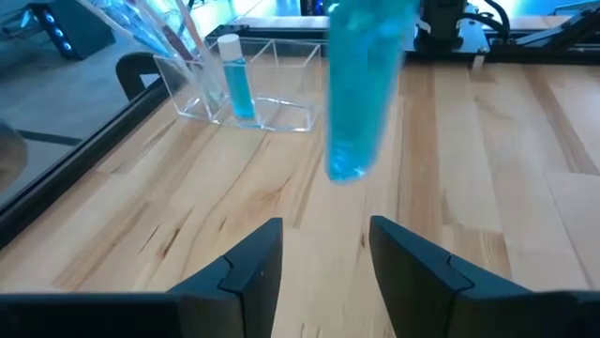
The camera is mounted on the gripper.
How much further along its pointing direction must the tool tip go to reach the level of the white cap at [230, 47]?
24.4 cm
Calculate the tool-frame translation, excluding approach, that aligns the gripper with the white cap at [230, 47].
8.6 cm left, 6.9 cm up
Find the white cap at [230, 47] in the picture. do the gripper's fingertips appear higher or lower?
Lower
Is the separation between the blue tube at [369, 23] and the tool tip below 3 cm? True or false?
False
